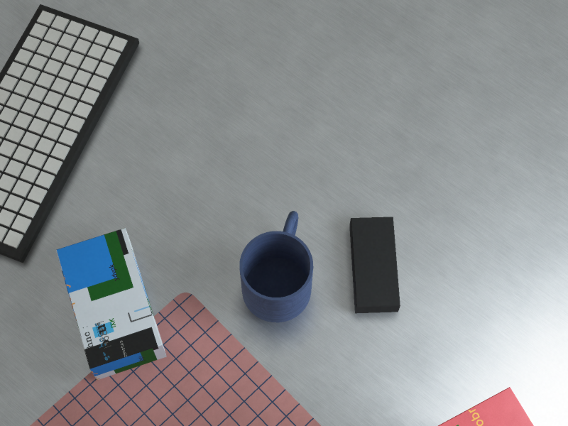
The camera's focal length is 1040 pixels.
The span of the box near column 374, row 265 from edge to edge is 4.7 centimeters.
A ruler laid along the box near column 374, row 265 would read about 10.4 centimeters.
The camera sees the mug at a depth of 113.2 centimeters.
